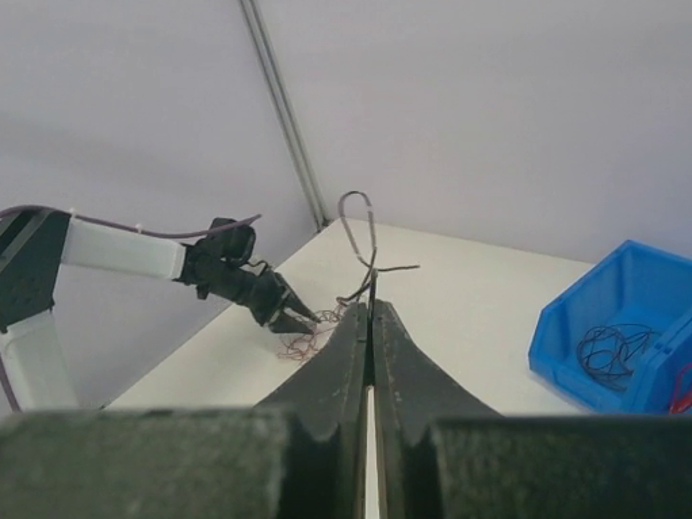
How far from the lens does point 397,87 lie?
3.233ft

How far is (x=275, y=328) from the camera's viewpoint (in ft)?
2.961

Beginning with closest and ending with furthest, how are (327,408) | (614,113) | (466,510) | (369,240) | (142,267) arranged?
1. (466,510)
2. (327,408)
3. (142,267)
4. (614,113)
5. (369,240)

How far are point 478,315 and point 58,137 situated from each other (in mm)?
763

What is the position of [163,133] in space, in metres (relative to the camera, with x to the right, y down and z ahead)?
(-0.350, -0.242, 1.024)

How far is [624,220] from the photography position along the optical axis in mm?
833

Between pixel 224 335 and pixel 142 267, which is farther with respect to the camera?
pixel 224 335

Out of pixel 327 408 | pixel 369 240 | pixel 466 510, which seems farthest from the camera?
pixel 369 240

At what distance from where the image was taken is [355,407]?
0.079m

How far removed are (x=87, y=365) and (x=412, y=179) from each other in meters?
0.725

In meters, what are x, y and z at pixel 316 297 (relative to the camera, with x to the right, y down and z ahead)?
(-0.058, 0.075, 1.061)

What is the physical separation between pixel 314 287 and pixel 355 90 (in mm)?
408

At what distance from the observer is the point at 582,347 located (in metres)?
0.762

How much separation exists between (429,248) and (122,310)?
61.9 centimetres

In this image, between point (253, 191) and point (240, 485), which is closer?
point (240, 485)

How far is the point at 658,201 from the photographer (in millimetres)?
780

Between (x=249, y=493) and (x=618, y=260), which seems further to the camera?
(x=618, y=260)

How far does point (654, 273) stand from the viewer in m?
0.745

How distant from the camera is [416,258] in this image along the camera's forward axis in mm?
1077

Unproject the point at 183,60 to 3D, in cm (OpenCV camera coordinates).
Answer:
(-31.2, -38.3, 102.1)

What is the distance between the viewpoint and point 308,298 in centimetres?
106.6

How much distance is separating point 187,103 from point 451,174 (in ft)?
1.759

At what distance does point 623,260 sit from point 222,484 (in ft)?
2.779
